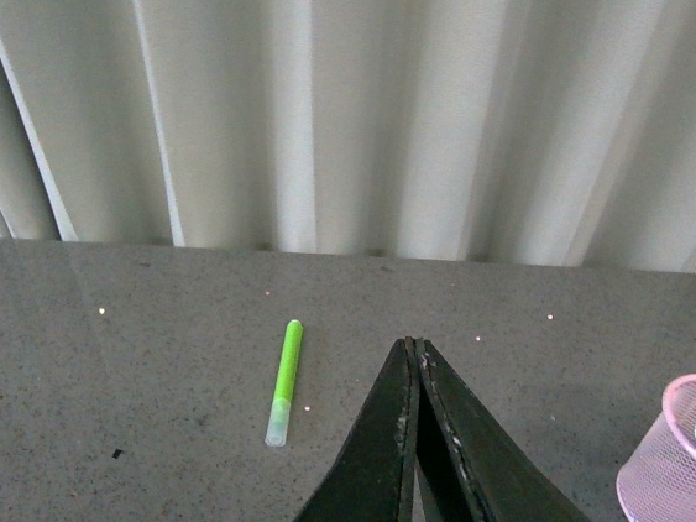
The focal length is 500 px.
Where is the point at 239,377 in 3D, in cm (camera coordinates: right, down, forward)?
(-9.6, 10.3, 44.0)

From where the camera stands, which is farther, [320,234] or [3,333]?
[320,234]

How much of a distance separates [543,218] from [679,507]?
13.71 inches

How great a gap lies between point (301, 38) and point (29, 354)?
0.383m

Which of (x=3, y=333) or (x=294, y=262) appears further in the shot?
(x=294, y=262)

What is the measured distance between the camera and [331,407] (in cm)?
41.7

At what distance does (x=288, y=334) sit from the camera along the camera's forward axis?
0.472 m

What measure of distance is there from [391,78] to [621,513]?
432 millimetres

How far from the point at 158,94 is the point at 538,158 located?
41.8cm

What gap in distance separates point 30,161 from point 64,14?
0.572ft

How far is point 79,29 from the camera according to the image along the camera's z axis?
48.0cm

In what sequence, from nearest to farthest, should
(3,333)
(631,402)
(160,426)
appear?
(160,426), (631,402), (3,333)

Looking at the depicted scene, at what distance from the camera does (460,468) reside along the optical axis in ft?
0.214

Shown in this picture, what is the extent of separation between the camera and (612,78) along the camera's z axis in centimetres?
46.9

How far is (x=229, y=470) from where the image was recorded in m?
0.366

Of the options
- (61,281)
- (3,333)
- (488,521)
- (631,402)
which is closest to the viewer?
(488,521)

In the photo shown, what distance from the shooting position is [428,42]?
47.4cm

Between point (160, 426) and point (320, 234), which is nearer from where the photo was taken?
point (160, 426)

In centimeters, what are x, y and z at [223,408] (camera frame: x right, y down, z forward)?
(-10.3, 12.2, 41.1)

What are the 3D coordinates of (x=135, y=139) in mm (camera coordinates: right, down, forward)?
(-243, -139, 566)

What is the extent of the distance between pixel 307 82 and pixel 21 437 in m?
0.388

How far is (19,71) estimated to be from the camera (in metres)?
0.468

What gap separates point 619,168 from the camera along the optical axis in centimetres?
57.0
